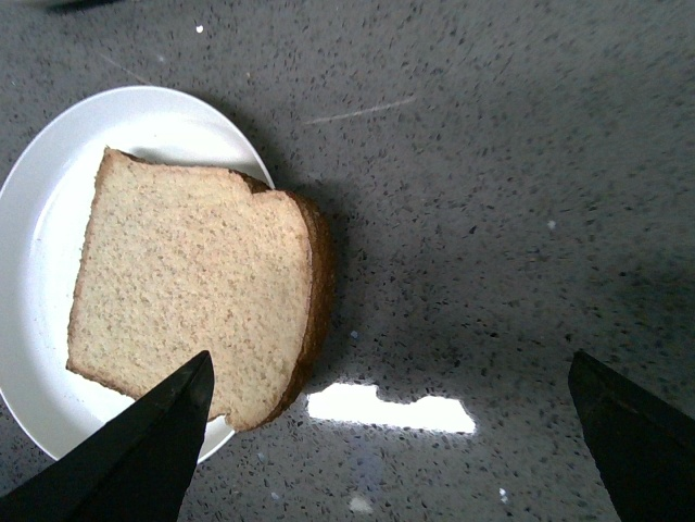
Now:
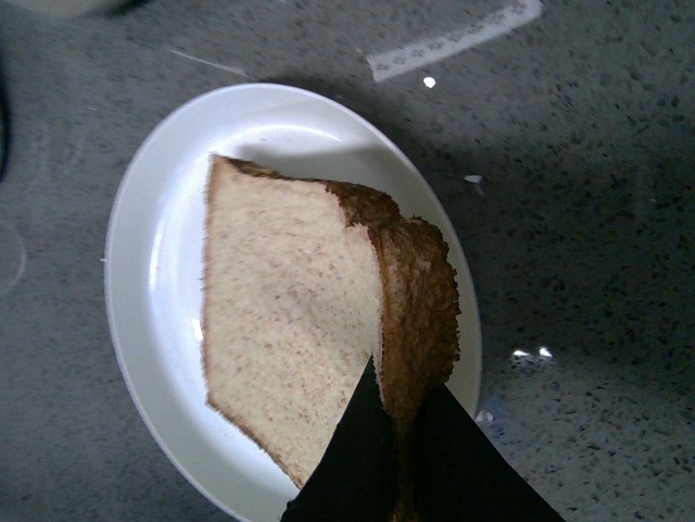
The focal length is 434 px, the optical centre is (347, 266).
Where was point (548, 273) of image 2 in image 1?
[356, 248]
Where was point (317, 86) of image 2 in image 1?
[213, 96]
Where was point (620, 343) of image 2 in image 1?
[398, 302]
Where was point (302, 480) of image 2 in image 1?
hidden
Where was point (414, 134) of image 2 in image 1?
[277, 139]
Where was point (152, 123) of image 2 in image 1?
[69, 104]
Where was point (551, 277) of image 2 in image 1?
[357, 251]
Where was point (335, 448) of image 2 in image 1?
on the gripper
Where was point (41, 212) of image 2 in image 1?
out of view
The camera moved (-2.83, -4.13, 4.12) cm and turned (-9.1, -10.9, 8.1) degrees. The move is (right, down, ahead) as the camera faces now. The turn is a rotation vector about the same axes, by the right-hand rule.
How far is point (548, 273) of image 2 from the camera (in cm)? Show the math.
In image 1: (356, 248)
Lens distortion: small
With the camera's turn undone = (356, 248) rotated by (9.1, 10.9, -8.1) degrees = (433, 170)
Parallax in x = 433 − 548 = -115 px
Pixels from centre = 433 − 347 = 86 px
Depth = (focal length × move right − pixels from centre × move ahead) / parallax = (434 × (-2.83) − 86 × 4.12) / (-115) = (-1228.22 − 354.32) / (-115) = -1582.54 / (-115) = 13.8 cm
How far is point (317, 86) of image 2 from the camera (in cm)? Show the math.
In image 1: (213, 96)
Lens distortion: small
With the camera's turn undone = (213, 96) rotated by (9.1, 10.9, -8.1) degrees = (265, 37)
Parallax in x = 265 − 317 = -52 px
Pixels from centre = 265 − 347 = -82 px
Depth = (focal length × move right − pixels from centre × move ahead) / parallax = (434 × (-2.83) − (-82) × 4.12) / (-52) = (-1228.22 − (-337.84)) / (-52) = -890.38 / (-52) = 17.1 cm
